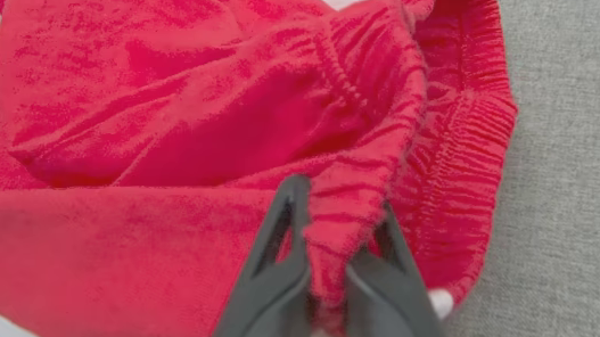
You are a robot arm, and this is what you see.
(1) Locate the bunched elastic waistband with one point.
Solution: column 469, row 139
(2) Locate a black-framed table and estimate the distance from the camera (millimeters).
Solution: black-framed table not found
